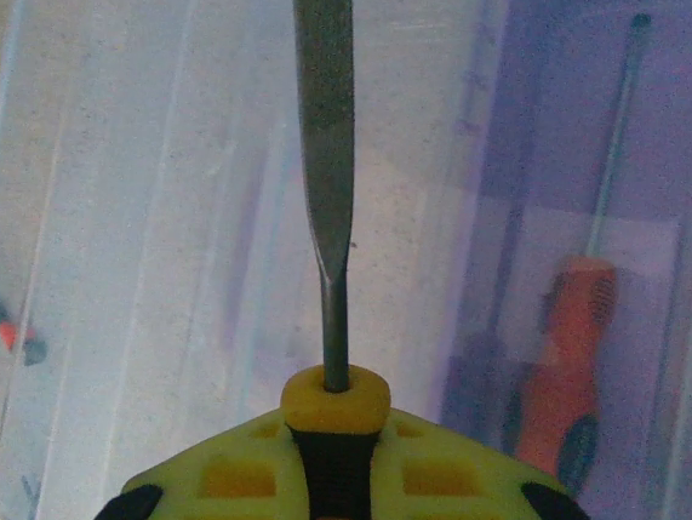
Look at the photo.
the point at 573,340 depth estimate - 18.7 centimetres
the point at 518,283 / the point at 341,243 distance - 14.6 centimetres
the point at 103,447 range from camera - 30.0 centimetres
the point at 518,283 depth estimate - 19.9 centimetres
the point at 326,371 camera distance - 8.0 centimetres
